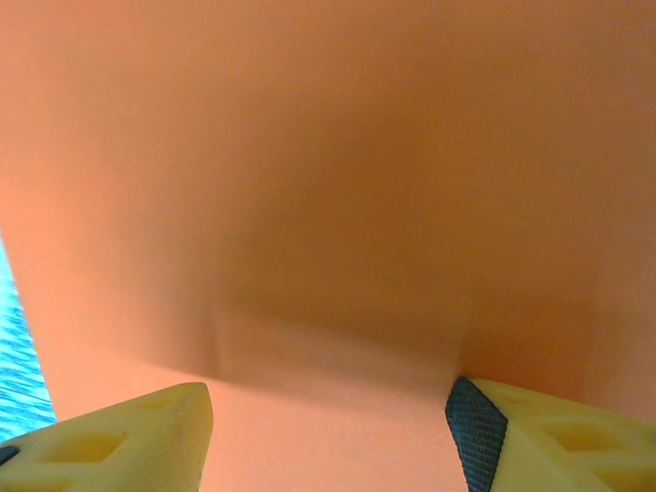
Based on this photo, what's the distance between point <77, 303> and the orange paper seen at <328, 154>? Give it in cm. 7.7
Based on this photo, what's the distance between point <282, 120> and point <385, 463>? Give it in cm. 8.7
Based on this photo, what's the distance between point <320, 48> and point <35, 404>? Give it in cm. 12.7
Based on this photo, what's the distance between point <164, 409> and point <586, 445>? Give it in cm. 7.5
